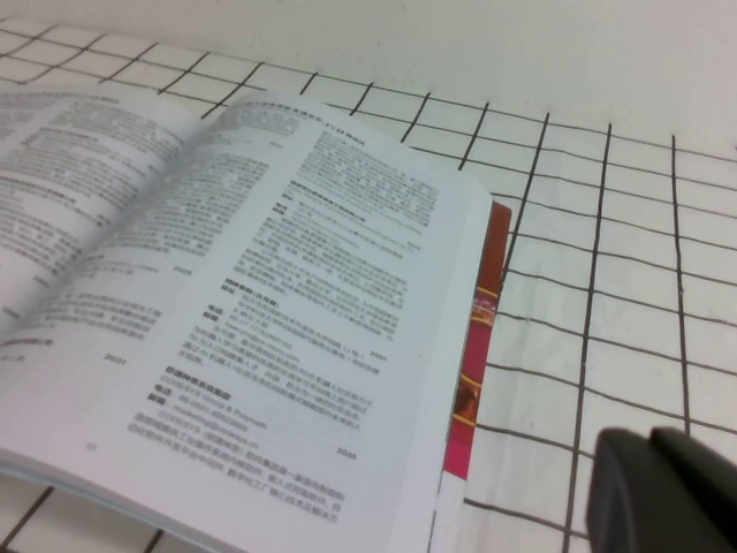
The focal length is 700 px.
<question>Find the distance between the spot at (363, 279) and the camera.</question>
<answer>The depth is 347 millimeters.</answer>
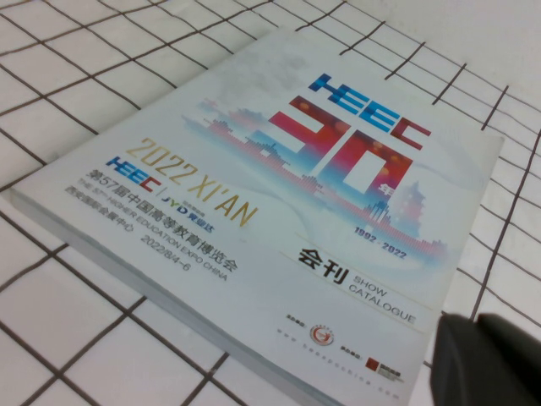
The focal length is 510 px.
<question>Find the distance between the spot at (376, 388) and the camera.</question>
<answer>The depth is 237 millimeters.</answer>
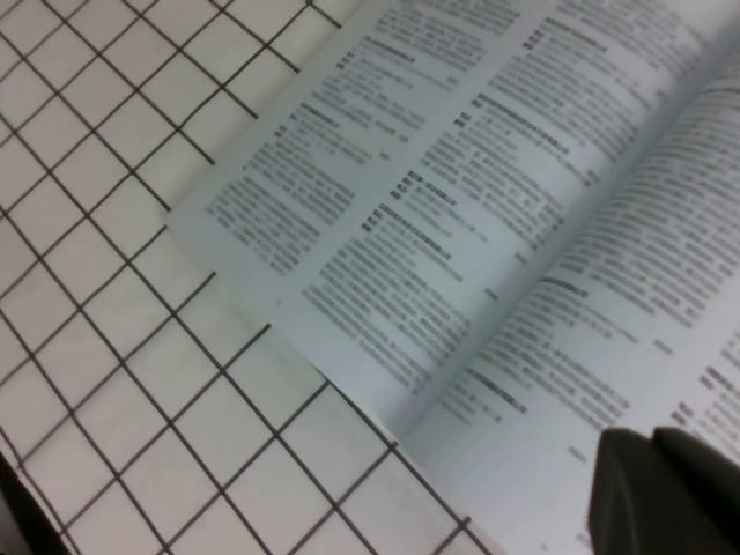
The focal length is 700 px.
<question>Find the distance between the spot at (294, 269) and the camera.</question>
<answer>The depth is 392 millimeters.</answer>
